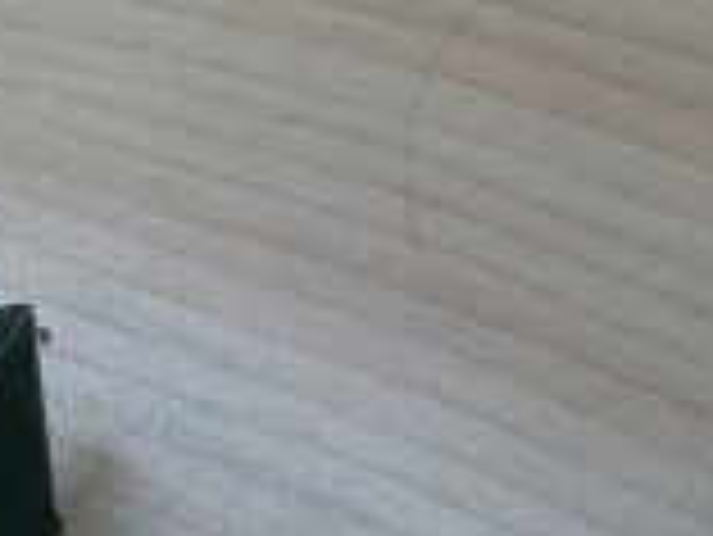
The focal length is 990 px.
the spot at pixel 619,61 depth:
12.6cm
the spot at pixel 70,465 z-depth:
10.1cm
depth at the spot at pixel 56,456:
10.2cm
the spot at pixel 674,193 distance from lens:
11.5cm
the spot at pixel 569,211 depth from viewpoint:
11.5cm
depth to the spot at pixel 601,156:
11.8cm
